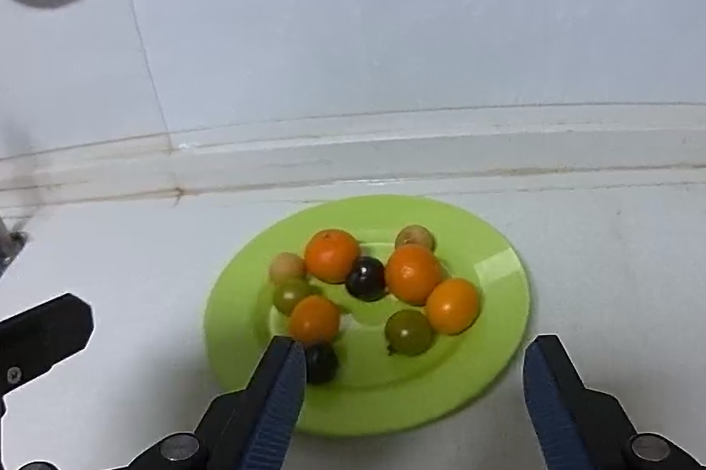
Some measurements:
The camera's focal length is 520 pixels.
Input: the orange at [413, 268], width
(A) 74 mm (B) 36 mm
Output: B
Input: how far apart the green plate at [380, 390] and the orange at [413, 268]
(A) 82 mm (B) 52 mm (C) 127 mm (D) 199 mm
Output: A
